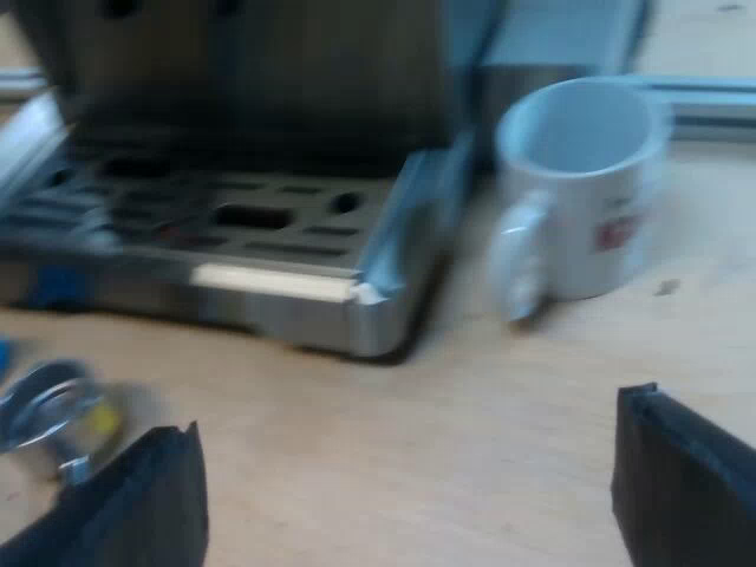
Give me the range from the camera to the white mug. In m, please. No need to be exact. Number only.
0.42
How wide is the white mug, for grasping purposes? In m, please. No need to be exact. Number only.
0.08
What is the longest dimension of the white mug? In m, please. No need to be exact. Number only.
0.12
